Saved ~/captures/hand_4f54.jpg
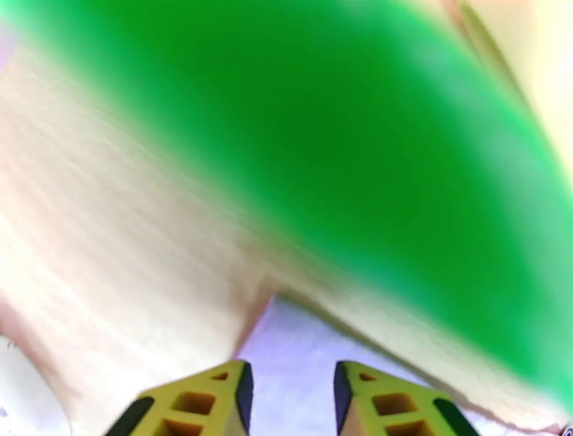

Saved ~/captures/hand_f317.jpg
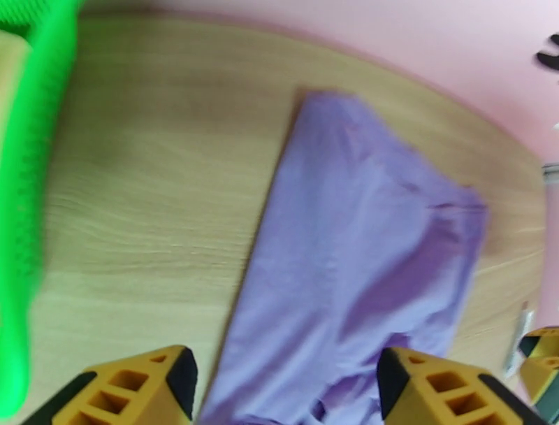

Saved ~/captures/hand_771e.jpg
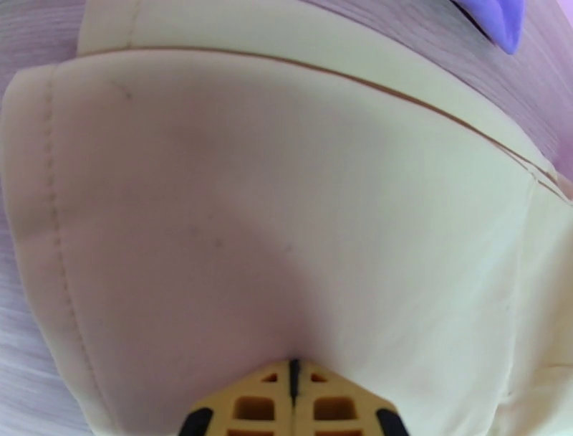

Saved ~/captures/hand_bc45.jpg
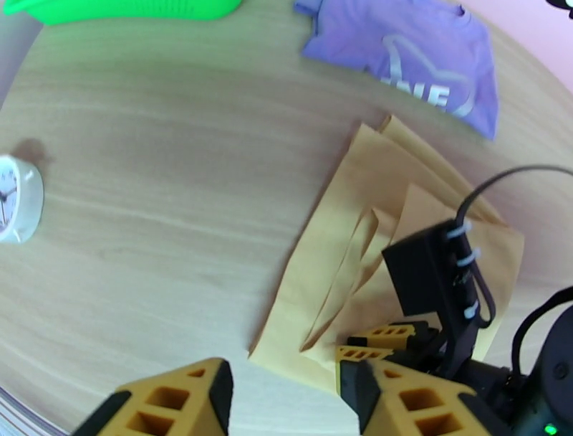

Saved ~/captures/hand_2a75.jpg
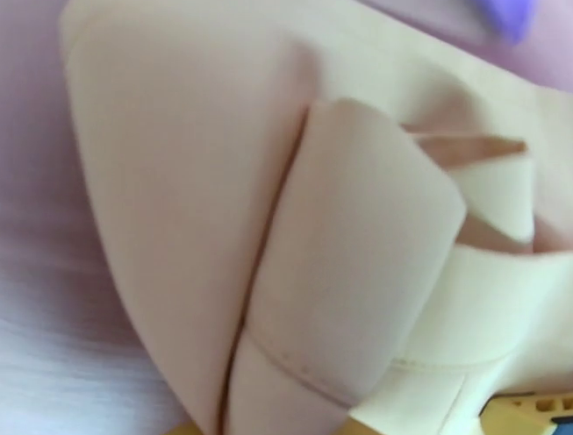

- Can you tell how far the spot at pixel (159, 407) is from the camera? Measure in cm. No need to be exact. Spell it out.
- Eleven centimetres.
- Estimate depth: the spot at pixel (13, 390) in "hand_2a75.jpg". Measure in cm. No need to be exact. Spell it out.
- Nine centimetres.
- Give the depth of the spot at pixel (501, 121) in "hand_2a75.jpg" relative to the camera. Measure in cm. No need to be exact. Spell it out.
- Sixteen centimetres.
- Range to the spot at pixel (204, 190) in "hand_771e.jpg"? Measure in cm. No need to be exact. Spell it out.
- Seven centimetres.
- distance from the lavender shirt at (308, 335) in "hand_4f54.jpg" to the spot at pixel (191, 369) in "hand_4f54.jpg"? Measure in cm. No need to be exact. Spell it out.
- Five centimetres.
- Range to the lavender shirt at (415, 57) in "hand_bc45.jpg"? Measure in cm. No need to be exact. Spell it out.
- Twenty-four centimetres.
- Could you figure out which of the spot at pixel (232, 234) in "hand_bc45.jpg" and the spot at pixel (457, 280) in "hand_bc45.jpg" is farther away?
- The spot at pixel (232, 234) in "hand_bc45.jpg".
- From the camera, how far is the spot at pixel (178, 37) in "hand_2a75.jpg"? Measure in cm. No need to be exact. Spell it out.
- Nine centimetres.
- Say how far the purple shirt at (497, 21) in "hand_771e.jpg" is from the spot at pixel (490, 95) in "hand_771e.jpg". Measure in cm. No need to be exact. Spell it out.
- Four centimetres.
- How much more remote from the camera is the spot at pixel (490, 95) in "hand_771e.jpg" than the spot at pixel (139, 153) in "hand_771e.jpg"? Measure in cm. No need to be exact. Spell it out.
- Five centimetres.
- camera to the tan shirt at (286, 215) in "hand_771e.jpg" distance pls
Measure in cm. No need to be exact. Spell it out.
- Eight centimetres.
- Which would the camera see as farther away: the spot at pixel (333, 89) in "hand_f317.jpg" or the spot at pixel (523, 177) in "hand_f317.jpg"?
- The spot at pixel (523, 177) in "hand_f317.jpg".
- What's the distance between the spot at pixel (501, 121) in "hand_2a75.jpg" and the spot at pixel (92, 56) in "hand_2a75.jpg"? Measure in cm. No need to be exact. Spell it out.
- Eighteen centimetres.
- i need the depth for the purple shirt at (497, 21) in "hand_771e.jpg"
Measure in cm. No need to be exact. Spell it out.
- Nine centimetres.
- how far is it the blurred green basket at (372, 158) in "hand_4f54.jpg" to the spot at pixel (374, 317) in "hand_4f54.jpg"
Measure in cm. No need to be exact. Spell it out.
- Six centimetres.
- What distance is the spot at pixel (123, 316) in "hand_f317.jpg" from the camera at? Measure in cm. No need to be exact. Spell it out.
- Sixteen centimetres.
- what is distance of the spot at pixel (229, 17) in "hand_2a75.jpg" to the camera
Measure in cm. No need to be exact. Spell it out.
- Ten centimetres.
